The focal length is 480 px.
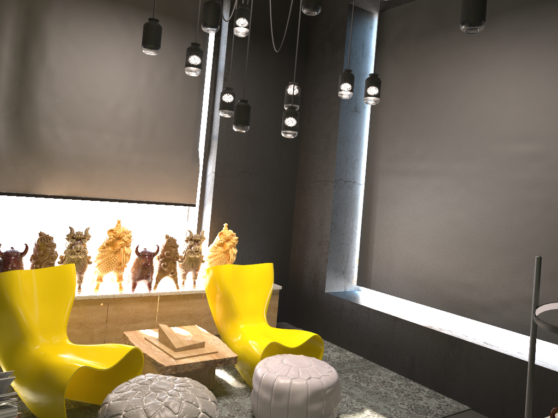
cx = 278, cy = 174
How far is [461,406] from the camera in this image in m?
3.73

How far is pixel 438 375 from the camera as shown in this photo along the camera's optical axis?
3.98 metres

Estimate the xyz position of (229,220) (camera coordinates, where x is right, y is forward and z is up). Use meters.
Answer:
(-0.54, 5.32, -0.51)

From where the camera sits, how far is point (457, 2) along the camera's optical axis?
468cm

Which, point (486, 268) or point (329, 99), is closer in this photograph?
point (486, 268)

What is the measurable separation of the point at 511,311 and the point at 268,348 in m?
2.06

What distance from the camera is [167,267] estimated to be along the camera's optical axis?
4454mm

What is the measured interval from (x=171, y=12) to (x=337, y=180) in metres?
2.54

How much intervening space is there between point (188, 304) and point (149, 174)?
1.39 metres

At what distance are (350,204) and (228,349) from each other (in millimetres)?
2316

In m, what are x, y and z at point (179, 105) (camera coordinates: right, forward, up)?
(-1.08, 5.20, 0.74)

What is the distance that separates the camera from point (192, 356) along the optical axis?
3.45 metres

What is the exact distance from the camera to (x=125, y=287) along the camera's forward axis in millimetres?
4519

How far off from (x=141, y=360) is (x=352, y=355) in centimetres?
226

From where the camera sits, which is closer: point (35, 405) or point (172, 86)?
point (35, 405)

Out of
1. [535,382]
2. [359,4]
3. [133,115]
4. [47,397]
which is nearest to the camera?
[47,397]

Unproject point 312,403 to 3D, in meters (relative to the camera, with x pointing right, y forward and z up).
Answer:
(0.21, 3.02, -1.44)

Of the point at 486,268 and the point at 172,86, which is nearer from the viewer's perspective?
the point at 486,268

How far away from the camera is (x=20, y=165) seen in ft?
14.3

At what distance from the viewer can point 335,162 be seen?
5.28 m

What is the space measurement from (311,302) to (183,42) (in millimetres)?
3195

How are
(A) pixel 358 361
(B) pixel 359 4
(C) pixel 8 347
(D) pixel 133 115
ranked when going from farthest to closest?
(B) pixel 359 4 > (D) pixel 133 115 > (A) pixel 358 361 > (C) pixel 8 347

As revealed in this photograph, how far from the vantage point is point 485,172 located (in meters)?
4.27
